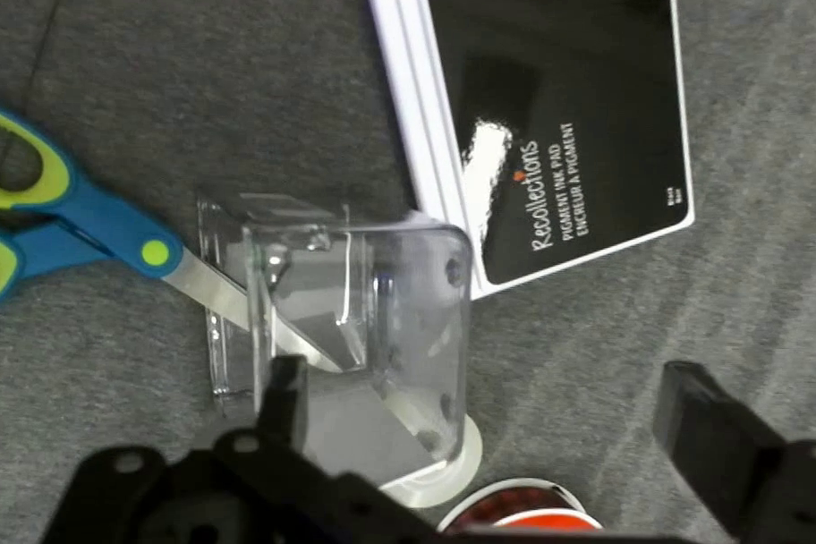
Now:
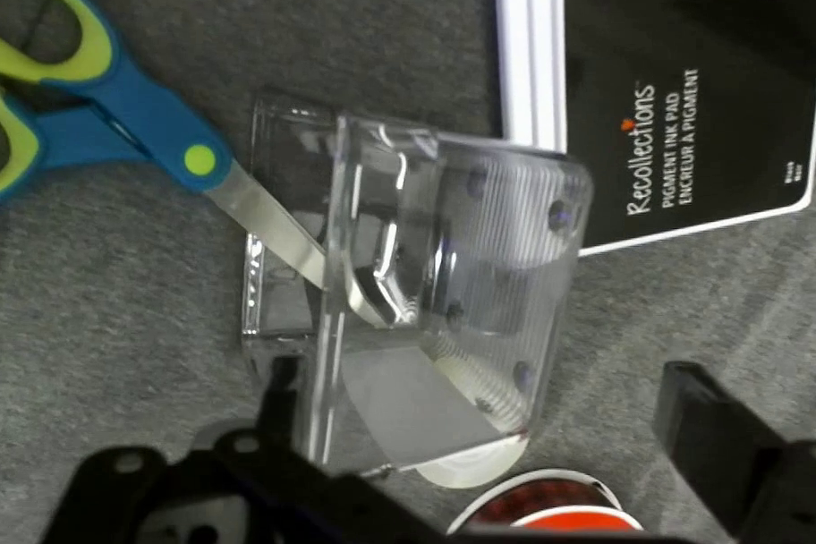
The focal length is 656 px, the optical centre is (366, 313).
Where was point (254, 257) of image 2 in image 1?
[215, 326]
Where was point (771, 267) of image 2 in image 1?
[678, 276]
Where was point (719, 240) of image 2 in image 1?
[625, 258]
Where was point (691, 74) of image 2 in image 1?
[566, 127]
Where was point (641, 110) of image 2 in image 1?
[528, 162]
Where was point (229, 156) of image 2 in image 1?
[180, 245]
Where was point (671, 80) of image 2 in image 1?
[550, 134]
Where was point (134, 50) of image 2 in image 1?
[88, 168]
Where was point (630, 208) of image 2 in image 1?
[535, 245]
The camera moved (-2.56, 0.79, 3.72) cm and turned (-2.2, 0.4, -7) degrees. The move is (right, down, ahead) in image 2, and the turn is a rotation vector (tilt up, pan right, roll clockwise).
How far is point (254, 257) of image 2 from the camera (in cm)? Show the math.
In image 1: (215, 326)
Lens distortion: small
With the camera's turn undone = (215, 326) rotated by (2.2, -0.4, 7) degrees = (211, 282)
Disparity in x = 211 - 254 = -43 px
Pixels from centre = 211 - 366 = -155 px
Depth = (focal length * move right - pixels from centre * move ahead) / disparity = (656 * (-2.56) - (-155) * 3.72) / (-43) = (-1679.36 - (-576.6)) / (-43) = -1102.76 / (-43) = 25.6 cm
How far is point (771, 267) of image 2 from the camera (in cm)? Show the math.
In image 1: (678, 276)
Lens distortion: small
With the camera's turn undone = (678, 276) rotated by (2.2, -0.4, 7) degrees = (677, 289)
Disparity in x = 677 - 771 = -94 px
Pixels from centre = 677 - 366 = 311 px
Depth = (focal length * move right - pixels from centre * move ahead) / disparity = (656 * (-2.56) - 311 * 3.72) / (-94) = (-1679.36 - 1156.92) / (-94) = -2836.28 / (-94) = 30.2 cm
